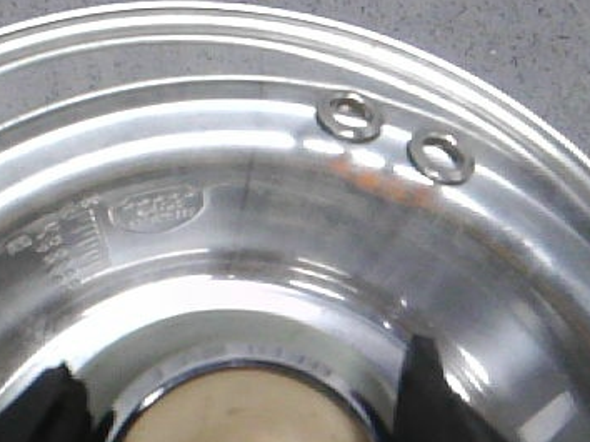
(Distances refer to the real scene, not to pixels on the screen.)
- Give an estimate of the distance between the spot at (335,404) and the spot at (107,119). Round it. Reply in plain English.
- As the crow flies, the spot at (335,404) to the spot at (107,119) is 8 cm.
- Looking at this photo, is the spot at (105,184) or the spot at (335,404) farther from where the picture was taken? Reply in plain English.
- Of the two, the spot at (105,184) and the spot at (335,404), the farther is the spot at (105,184).
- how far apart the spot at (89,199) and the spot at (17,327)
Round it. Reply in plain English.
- The real-world distance between the spot at (89,199) and the spot at (17,327) is approximately 3 cm.
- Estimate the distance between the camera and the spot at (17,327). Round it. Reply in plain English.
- By my estimate, the spot at (17,327) is 16 cm from the camera.
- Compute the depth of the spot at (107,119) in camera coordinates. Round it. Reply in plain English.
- Along the camera's viewing axis, the spot at (107,119) is 16 cm out.
